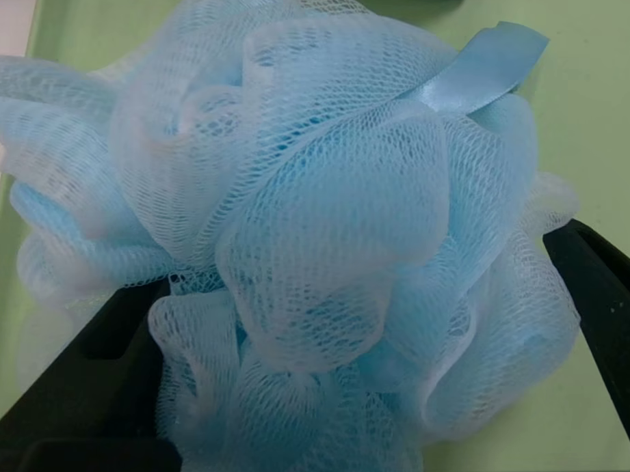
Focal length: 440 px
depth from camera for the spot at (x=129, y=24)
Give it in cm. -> It's about 19 centimeters away.
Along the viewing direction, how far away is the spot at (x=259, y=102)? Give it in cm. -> Somewhere near 8 centimeters.
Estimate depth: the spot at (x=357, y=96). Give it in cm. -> 8 centimeters.
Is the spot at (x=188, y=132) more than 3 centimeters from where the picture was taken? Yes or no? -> Yes.
